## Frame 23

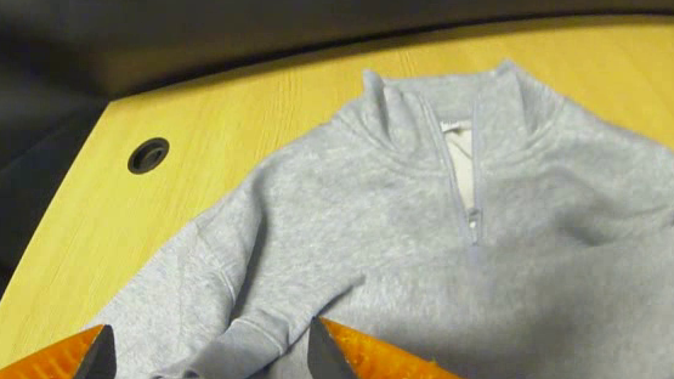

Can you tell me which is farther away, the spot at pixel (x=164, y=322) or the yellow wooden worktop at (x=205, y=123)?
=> The yellow wooden worktop at (x=205, y=123).
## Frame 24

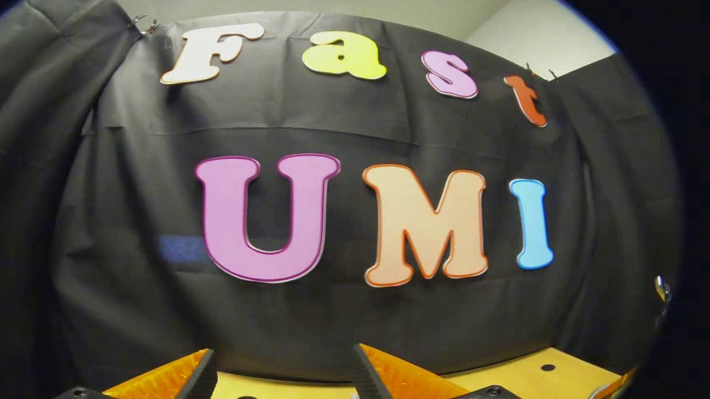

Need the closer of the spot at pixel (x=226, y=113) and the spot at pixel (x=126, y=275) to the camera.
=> The spot at pixel (x=126, y=275).
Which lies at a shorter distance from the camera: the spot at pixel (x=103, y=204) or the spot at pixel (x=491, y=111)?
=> The spot at pixel (x=103, y=204).
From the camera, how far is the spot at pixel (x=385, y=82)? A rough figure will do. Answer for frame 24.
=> 685 mm.
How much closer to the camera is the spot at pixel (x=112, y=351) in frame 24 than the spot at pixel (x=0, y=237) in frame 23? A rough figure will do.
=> 164 mm.
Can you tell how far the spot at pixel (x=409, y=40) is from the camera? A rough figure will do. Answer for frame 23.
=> 418 mm.
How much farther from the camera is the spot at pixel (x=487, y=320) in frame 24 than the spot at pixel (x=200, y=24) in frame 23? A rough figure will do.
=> 207 mm.
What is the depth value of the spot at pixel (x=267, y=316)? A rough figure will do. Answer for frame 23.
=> 224 mm.
